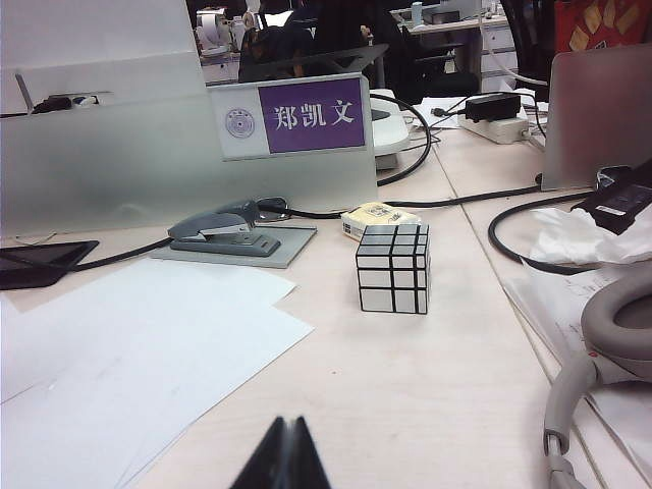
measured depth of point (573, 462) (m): 0.255
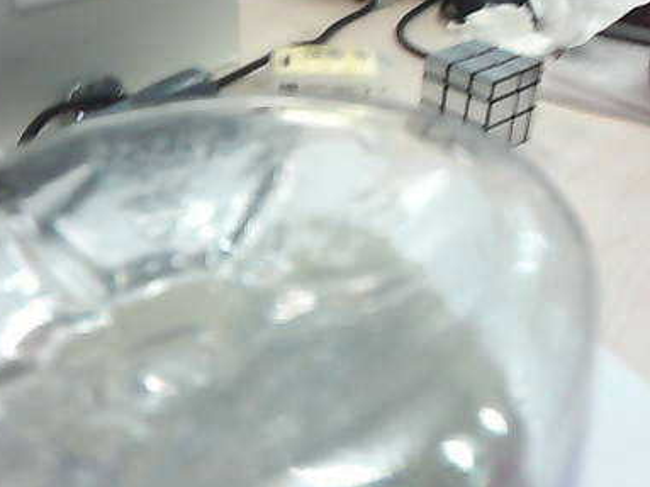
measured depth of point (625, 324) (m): 0.365
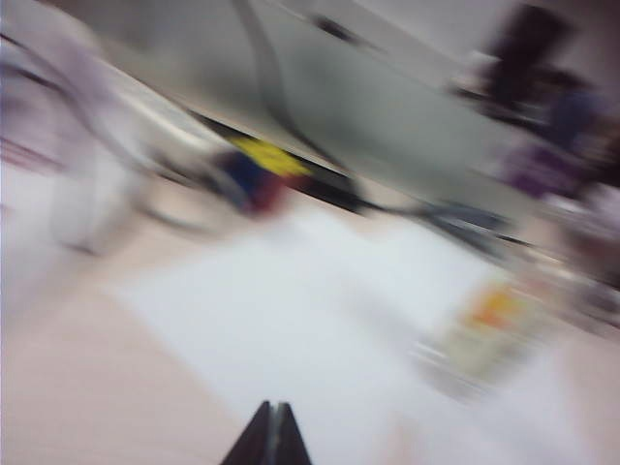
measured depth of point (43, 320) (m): 0.255
